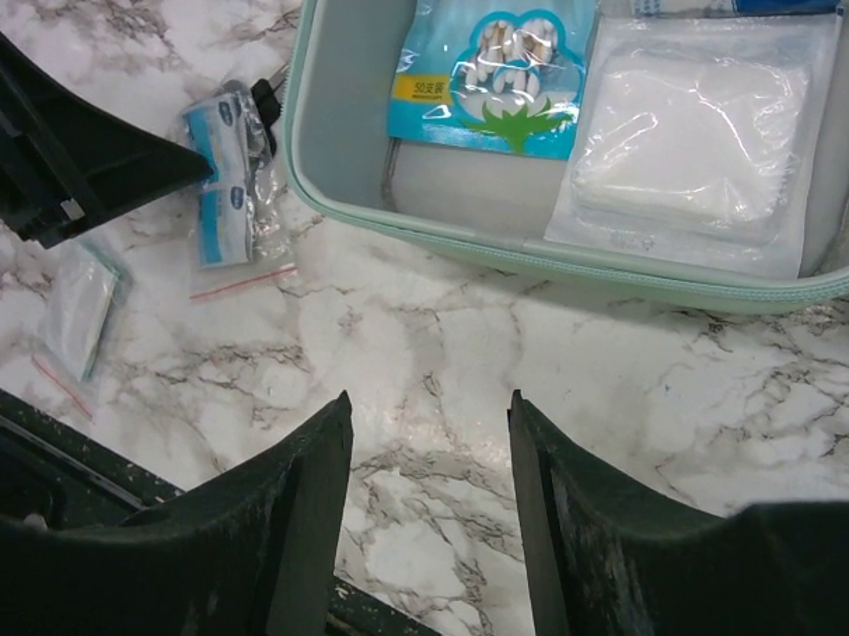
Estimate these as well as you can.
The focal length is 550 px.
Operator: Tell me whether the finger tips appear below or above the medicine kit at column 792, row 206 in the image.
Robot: Below
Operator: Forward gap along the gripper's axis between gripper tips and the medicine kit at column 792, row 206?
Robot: 9.0 cm
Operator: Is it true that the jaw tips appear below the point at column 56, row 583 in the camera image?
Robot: No
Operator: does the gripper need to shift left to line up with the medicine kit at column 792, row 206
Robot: No
